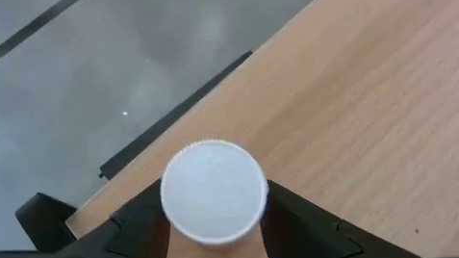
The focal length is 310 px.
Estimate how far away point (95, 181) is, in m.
1.153
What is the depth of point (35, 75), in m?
1.360
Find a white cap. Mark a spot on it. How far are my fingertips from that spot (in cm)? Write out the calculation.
Where the fingertips would meet: pixel (220, 194), depth ≈ 11.0 cm
White cap: pixel (214, 191), depth ≈ 7.7 cm
Forward = object depth − fingertip depth = 7.7 − 11.0 = -3.3 cm
Right of the fingertips ≈ -0.5 cm
Down from the fingertips ≈ -0.7 cm
Total distance = √(forward² + right² + down²) = √((-3.3)² + (-0.5)² + (-0.7)²) = 3.4 cm
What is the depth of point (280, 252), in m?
0.087
